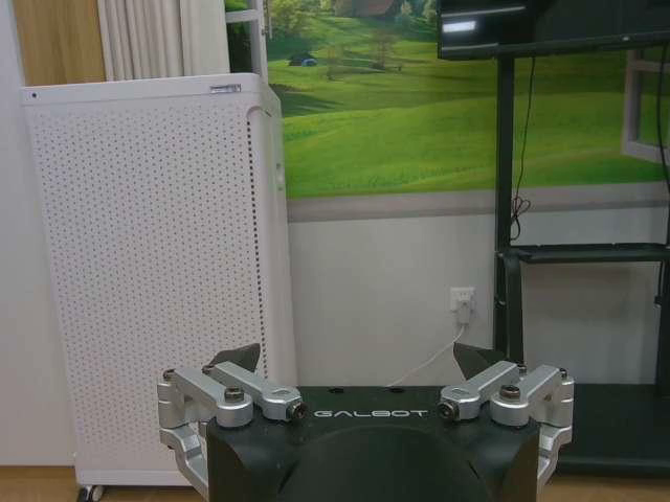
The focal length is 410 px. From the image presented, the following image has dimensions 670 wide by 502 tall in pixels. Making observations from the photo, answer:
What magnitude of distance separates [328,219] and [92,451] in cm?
96.5

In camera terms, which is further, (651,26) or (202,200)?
(651,26)

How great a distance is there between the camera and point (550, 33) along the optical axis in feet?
3.59

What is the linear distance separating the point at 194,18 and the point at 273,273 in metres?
0.83

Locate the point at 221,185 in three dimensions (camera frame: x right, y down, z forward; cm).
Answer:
(-26.0, -16.1, 93.0)

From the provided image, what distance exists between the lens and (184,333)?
3.257 feet

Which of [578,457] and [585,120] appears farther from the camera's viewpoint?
[585,120]

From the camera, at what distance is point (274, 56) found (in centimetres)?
138.2

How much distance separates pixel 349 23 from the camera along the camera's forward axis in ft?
4.42

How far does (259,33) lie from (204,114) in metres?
0.64

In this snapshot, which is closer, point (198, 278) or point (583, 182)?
point (198, 278)

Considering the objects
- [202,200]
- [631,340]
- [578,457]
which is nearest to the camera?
[202,200]

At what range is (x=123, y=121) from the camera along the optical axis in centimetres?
92.1

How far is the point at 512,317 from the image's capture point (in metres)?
1.20

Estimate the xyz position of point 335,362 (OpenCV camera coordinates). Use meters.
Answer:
(-0.004, 0.397, 1.551)

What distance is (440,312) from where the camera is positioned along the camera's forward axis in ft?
4.87

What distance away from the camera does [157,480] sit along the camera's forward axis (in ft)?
3.49

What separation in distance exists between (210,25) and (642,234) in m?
1.56

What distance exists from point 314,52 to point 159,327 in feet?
3.27

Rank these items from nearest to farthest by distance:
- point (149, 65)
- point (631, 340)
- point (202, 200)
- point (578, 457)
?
point (202, 200), point (578, 457), point (149, 65), point (631, 340)

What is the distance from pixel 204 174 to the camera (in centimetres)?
92.8

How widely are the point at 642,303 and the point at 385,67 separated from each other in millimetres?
1198

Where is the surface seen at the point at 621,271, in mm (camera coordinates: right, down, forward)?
(978, 50, 1405)
